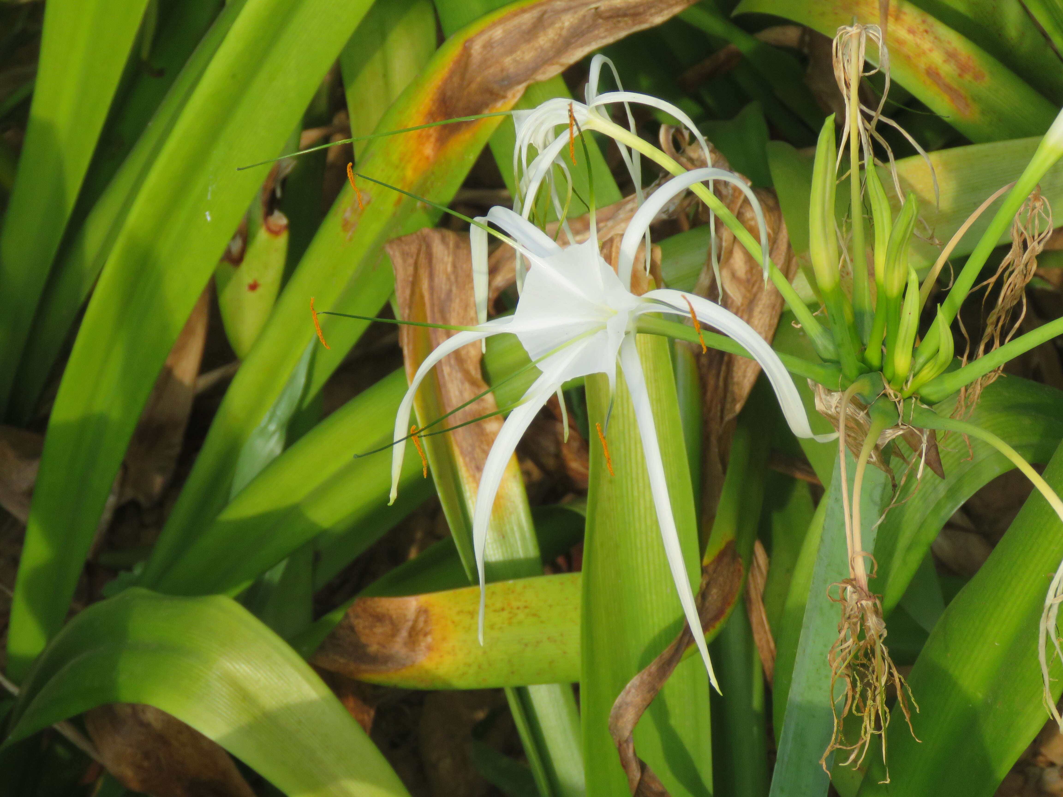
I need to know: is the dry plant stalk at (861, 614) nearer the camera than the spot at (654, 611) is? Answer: yep
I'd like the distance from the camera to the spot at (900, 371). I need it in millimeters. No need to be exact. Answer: approximately 310mm
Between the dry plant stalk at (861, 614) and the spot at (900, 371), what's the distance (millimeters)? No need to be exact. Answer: approximately 76mm
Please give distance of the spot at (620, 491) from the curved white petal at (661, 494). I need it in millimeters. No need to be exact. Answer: approximately 171mm
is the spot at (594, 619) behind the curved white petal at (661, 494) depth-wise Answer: yep
